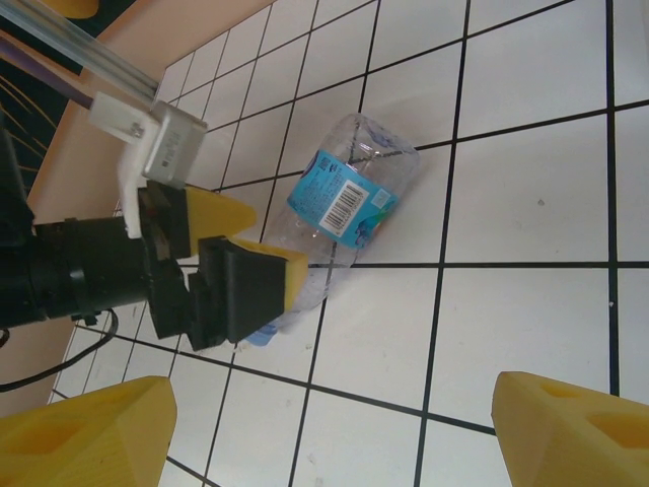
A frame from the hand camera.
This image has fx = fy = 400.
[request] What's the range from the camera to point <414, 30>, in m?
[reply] The camera is 0.377 m from point <414, 30>.
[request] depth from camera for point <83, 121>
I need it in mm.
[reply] I'd estimate 734 mm.
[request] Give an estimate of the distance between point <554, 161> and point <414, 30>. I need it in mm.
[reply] Estimated: 202 mm.
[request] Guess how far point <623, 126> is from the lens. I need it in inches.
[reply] I'd estimate 9.4 in.
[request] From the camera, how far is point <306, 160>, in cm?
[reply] It's 41.3 cm away.
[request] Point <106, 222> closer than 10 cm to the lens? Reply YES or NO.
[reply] NO
